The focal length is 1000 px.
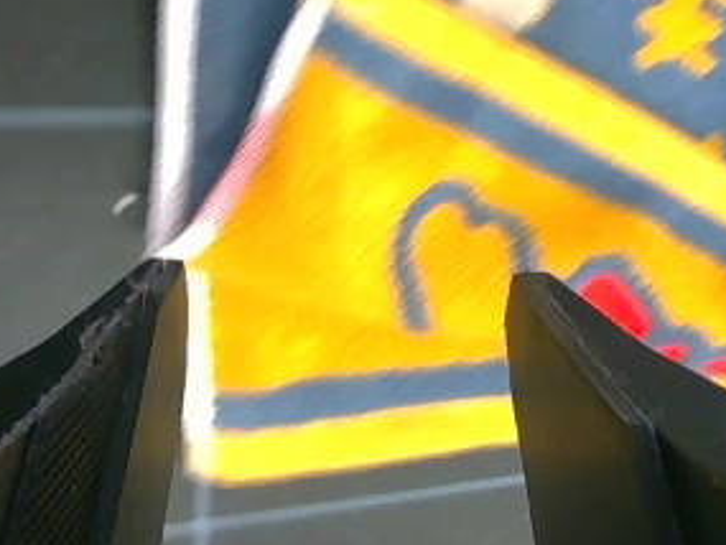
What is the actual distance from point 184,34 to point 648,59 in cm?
12.1

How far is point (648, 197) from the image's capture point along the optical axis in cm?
25.8

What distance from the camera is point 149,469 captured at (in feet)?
0.421

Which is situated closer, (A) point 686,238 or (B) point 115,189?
(B) point 115,189

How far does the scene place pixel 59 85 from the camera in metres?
0.213

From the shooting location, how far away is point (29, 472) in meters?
0.083

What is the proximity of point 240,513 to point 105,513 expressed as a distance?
6.45 inches

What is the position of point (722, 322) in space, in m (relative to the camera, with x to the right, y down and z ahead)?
(0.097, 0.013, 0.271)

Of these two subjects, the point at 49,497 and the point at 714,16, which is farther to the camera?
the point at 714,16

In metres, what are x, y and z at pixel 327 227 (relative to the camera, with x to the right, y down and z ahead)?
(-0.008, -0.011, 0.232)

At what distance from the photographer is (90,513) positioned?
0.101 meters

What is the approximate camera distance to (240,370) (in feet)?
0.796

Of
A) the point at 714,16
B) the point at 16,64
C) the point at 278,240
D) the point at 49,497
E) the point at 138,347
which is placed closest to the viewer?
the point at 49,497

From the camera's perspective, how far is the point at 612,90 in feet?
0.842

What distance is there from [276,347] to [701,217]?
0.117 meters

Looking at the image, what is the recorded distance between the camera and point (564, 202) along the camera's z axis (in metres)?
0.250

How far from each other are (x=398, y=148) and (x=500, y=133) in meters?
0.027

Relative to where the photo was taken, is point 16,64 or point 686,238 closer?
point 16,64

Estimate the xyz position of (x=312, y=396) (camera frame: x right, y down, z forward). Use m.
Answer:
(-0.013, 0.030, 0.254)

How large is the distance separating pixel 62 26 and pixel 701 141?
0.170 metres

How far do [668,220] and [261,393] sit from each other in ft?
0.374

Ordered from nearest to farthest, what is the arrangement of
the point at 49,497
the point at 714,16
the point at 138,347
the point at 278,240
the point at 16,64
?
the point at 49,497 → the point at 138,347 → the point at 16,64 → the point at 278,240 → the point at 714,16

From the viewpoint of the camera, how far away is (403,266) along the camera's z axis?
9.52 inches
